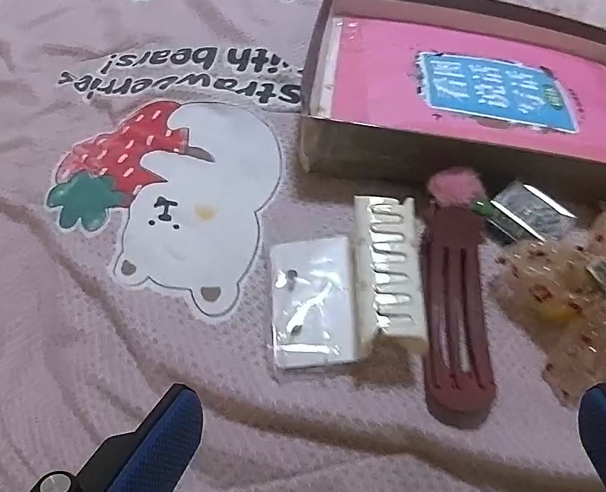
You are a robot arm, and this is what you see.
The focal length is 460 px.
the spot at 362,361 observed depth (cm):
20
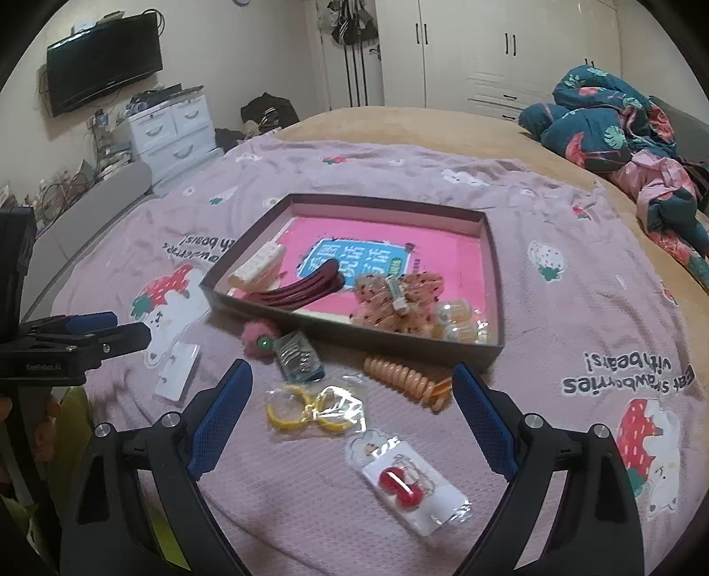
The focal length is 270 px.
the spot at 270,108 observed depth (cm):
185
